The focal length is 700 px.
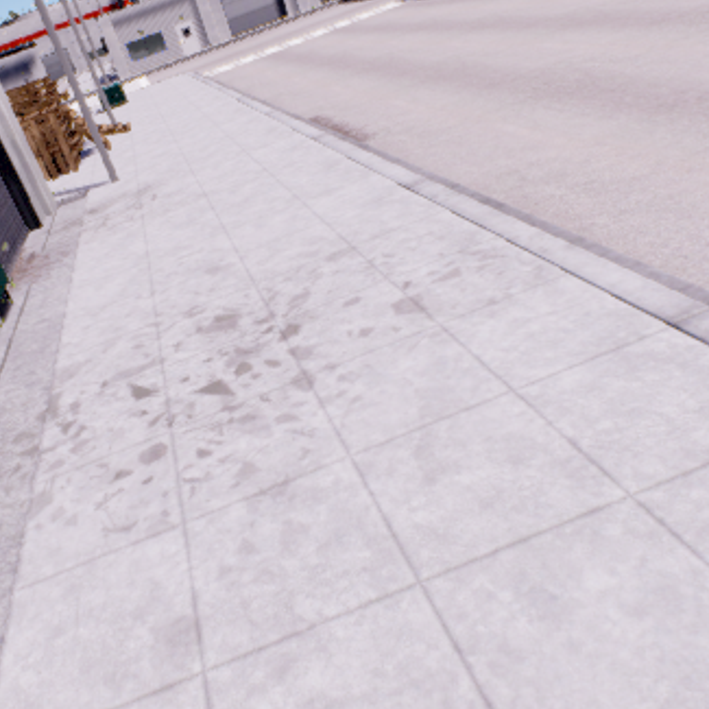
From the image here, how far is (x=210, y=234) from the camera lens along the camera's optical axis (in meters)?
10.4

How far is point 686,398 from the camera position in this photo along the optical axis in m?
4.70

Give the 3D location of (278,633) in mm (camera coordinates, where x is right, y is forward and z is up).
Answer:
(-439, 3848, -1500)

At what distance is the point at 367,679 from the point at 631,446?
2096mm

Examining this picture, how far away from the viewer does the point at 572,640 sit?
3.47m

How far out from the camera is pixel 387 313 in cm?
670

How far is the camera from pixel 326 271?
26.1 ft

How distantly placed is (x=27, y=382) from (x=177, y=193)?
6.60 m

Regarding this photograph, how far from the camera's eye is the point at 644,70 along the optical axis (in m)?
12.4

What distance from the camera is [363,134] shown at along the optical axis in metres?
14.3

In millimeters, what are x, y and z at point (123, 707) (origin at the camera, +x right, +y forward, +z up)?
(-1239, 3657, -1857)

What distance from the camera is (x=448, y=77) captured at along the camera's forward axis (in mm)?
16754

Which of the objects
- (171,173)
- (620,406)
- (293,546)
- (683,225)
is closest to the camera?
(293,546)

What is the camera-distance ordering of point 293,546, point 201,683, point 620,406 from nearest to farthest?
point 201,683, point 293,546, point 620,406

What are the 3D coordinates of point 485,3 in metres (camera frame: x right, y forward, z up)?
(4.81, 26.76, 13.42)

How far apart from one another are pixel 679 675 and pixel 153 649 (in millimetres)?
2607

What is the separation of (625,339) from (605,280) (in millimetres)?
905

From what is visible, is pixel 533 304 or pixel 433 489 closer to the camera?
pixel 433 489

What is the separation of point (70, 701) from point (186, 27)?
196ft

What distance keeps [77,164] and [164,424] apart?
16.9m

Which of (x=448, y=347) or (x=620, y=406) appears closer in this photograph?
(x=620, y=406)

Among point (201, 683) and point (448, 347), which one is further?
point (448, 347)

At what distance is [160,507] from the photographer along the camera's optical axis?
5.02m
